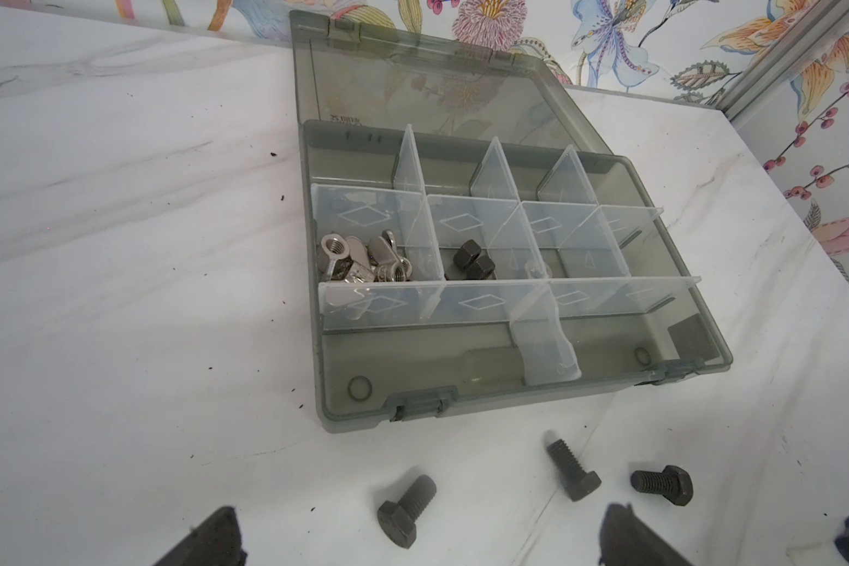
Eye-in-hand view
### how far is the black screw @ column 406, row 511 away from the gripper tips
115 millimeters.

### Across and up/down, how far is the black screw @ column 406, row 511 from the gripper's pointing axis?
7 millimeters left, 89 millimeters down.

